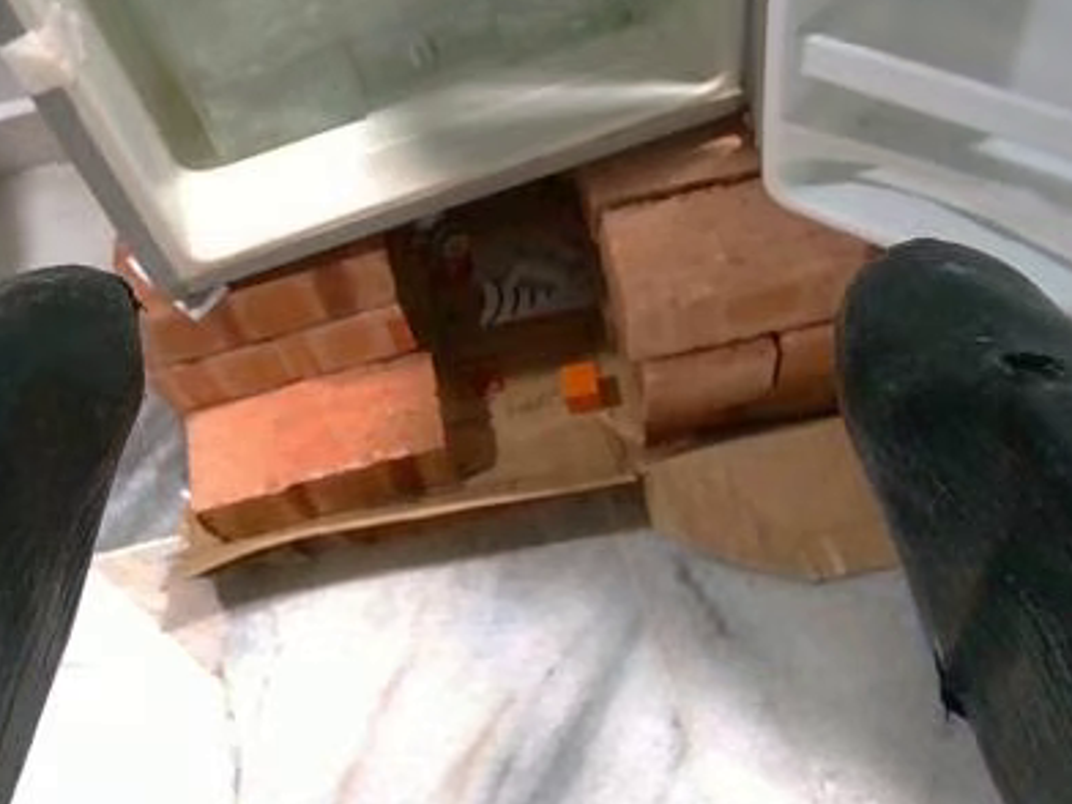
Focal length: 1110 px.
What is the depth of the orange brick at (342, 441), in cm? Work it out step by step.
True span ≈ 20.4 cm
Opposite edges: (191, 478), (438, 418)
Apparent span = √((438 − 191)² + (478 − 418)²) = 254 px
Distance from the camera = focal length × true span ÷ apparent span = 1110 × 20.4 ÷ 254 = 89.1 cm
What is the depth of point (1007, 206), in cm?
59.1
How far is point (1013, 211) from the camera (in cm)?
58.9
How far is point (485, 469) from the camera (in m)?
0.900
